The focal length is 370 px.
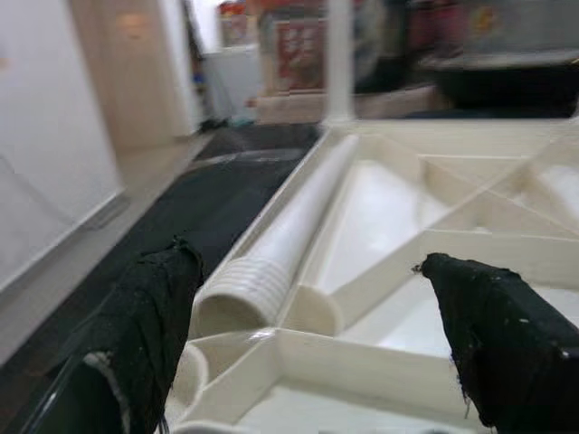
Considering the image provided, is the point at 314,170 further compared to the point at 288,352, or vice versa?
the point at 314,170

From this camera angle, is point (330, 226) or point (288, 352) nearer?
point (288, 352)

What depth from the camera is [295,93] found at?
3.221 ft

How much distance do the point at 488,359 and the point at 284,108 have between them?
965 mm

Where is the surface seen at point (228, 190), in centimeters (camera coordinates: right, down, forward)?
(-6.3, -2.9, 38.4)

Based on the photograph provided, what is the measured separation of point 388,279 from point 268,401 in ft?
0.332

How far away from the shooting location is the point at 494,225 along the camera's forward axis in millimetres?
273

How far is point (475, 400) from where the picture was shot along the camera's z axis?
3.13 inches

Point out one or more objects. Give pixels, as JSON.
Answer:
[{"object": "loose ribbed-end leg", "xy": [290, 225]}]

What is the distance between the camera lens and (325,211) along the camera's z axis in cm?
30.8

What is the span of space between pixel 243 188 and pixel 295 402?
24.6cm

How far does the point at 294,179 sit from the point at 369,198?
0.071 meters

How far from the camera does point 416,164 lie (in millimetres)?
355

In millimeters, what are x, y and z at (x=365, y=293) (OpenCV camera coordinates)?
(45, 44, 217)

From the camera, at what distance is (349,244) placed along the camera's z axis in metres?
0.270

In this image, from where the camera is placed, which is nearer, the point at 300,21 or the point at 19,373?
the point at 19,373

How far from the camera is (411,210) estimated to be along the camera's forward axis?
0.308m

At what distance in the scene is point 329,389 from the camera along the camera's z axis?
0.180m
